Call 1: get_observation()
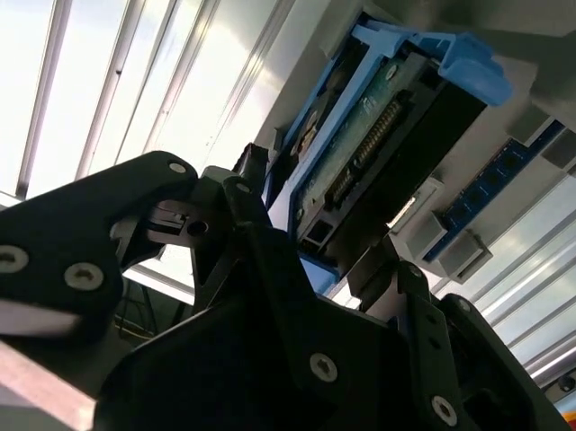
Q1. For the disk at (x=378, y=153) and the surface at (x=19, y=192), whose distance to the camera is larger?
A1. surface at (x=19, y=192)

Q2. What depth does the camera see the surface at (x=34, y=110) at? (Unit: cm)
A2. 25.7

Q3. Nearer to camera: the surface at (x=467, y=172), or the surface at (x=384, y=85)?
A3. surface at (x=384, y=85)

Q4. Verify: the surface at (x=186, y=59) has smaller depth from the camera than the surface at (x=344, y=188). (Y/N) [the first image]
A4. N

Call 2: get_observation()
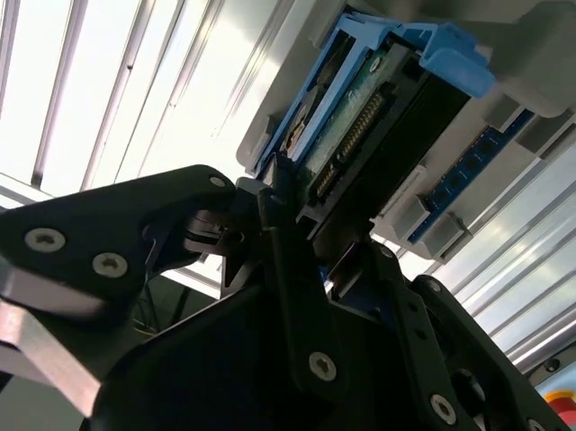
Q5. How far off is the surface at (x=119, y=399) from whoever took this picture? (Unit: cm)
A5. 5.2

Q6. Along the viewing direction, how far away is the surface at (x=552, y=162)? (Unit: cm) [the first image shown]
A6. 24.7

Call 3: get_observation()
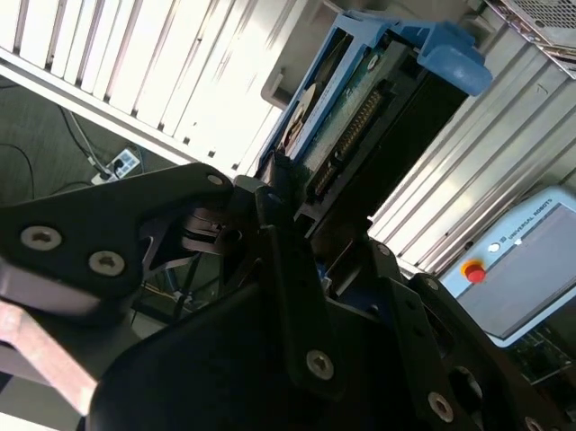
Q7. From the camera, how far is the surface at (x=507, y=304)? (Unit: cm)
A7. 63.0

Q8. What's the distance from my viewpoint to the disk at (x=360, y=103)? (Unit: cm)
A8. 11.7

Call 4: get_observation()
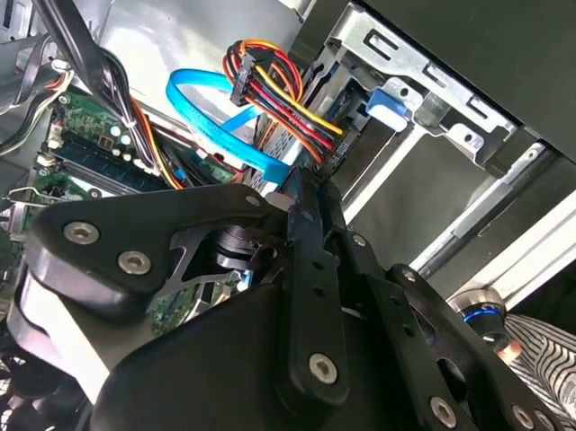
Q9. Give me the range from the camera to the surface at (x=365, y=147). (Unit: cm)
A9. 15.7

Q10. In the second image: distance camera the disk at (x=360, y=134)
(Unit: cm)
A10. 11.1

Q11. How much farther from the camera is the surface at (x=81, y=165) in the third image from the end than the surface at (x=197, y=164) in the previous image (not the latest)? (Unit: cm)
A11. 19.0

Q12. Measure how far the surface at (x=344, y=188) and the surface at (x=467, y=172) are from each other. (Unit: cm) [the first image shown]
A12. 19.4

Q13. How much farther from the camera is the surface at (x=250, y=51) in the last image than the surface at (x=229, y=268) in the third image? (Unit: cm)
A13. 3.0

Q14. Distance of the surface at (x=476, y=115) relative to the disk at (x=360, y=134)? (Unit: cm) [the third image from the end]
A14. 20.0

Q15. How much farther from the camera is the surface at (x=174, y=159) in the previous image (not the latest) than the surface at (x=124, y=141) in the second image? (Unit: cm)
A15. 24.6

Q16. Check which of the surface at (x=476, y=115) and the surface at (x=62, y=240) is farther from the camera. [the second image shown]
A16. surface at (x=476, y=115)

